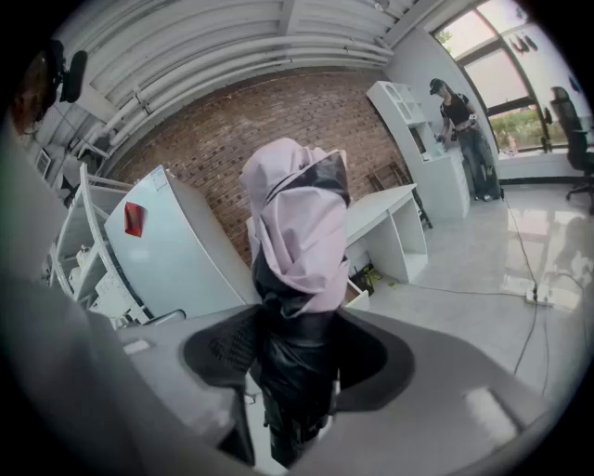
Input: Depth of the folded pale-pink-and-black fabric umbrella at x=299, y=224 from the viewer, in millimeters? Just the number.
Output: 88
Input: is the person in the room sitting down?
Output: No, they're standing.
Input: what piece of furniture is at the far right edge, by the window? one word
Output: Chair
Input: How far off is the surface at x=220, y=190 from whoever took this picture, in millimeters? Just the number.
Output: 1053
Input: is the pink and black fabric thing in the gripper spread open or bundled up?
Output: It's bundled up.
